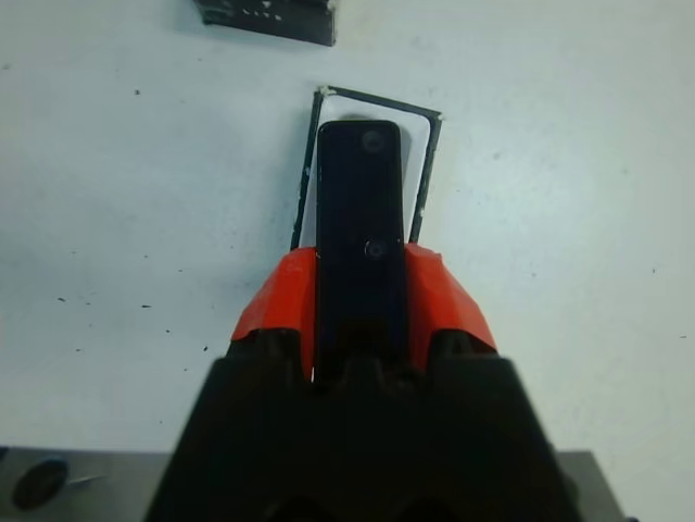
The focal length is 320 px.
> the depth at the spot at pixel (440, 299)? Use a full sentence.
The camera is separated from the spot at pixel (440, 299) by 83 mm.
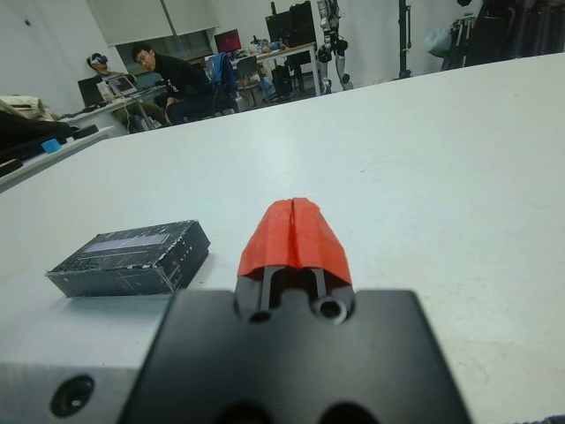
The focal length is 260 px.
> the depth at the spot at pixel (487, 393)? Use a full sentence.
The camera is separated from the spot at pixel (487, 393) by 97 mm.
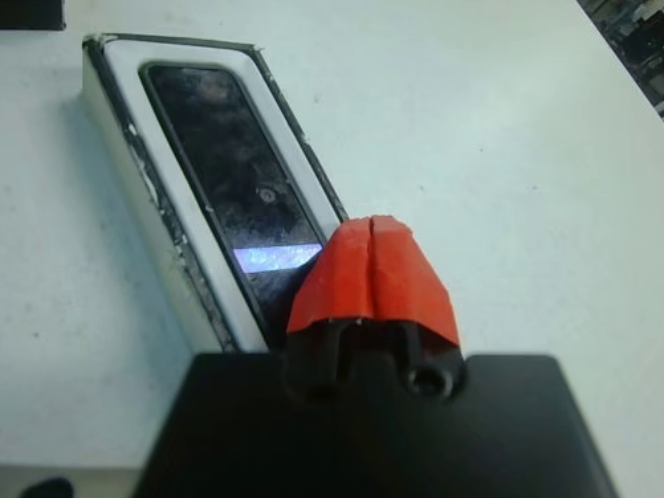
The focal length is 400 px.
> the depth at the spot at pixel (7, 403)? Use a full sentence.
The camera is separated from the spot at pixel (7, 403) by 82 mm.
